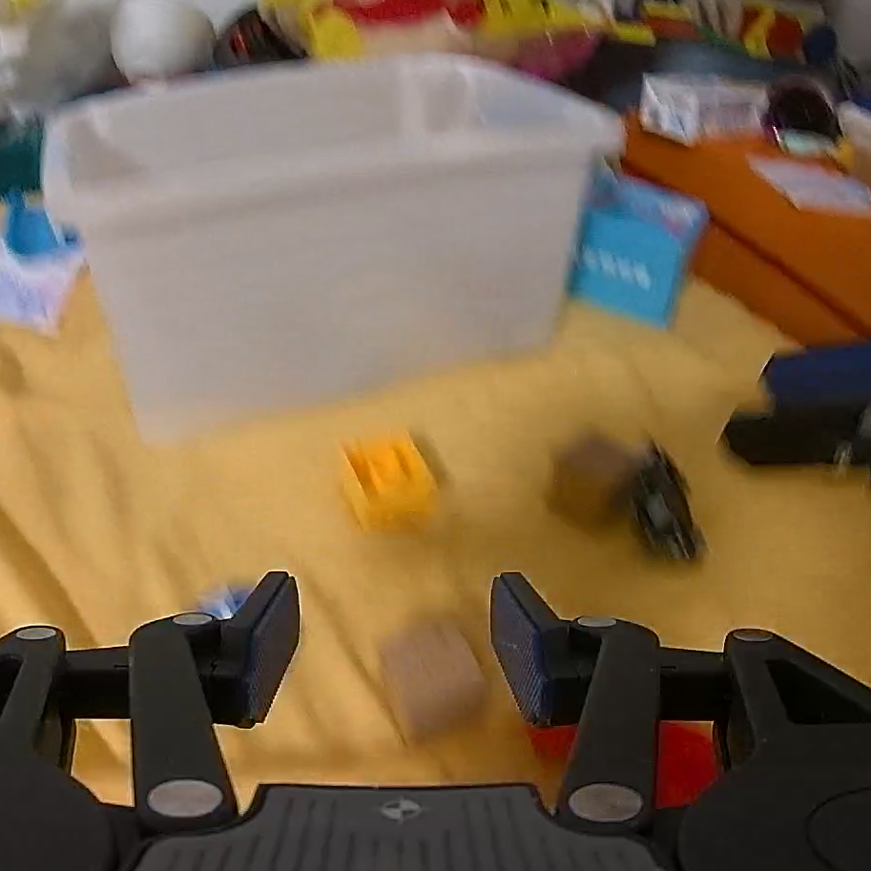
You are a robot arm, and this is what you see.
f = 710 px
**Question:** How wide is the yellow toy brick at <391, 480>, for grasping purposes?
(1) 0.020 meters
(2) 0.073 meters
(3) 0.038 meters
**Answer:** 3

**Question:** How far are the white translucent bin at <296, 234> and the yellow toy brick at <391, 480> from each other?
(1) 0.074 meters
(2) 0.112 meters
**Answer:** 2

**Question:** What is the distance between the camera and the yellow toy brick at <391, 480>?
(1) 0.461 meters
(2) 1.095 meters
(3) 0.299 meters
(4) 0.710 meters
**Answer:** 3

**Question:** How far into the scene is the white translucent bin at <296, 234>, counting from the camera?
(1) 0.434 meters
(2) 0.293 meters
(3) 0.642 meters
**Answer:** 2

